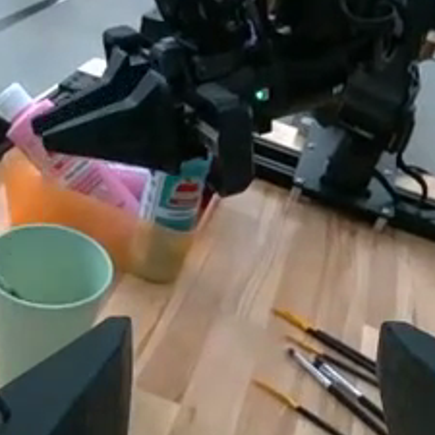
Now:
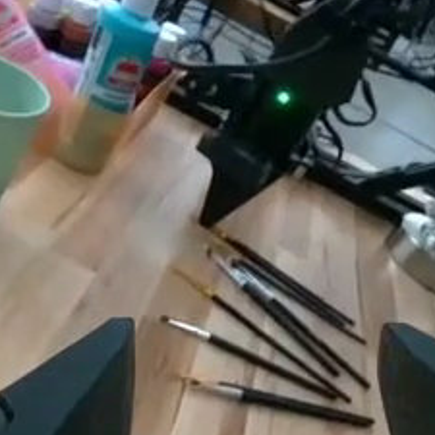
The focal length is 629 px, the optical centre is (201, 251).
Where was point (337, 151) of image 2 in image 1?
[420, 188]
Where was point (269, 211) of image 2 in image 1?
[351, 277]
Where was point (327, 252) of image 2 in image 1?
[416, 310]
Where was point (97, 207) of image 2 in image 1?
[176, 322]
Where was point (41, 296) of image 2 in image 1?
out of view
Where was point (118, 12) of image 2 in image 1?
hidden
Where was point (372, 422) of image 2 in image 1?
out of view
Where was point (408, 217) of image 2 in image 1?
out of view
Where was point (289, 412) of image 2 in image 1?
out of view
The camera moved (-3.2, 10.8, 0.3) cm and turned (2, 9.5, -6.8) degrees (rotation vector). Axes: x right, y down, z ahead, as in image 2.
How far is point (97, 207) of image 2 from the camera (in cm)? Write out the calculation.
In image 1: (176, 322)
Lens distortion: small
Corrected for the turn = (176, 322) rotated by (-2, -9.5, 6.8) degrees = (60, 336)
Parallax in y = 336 - 207 = 129 px
Pixels from centre = 336 - 251 = 85 px
Depth = (focal length * move down - pixels from centre * move ahead) / parallax = (629 * 10.8 - 85 * 0.3) / 129 = (6793.2 - 25.5) / 129 = 6767.7 / 129 = 52.5 cm
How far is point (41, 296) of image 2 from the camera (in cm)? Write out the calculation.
In image 1: out of view, so can't triangulate
Depth ≈ 40.8 cm
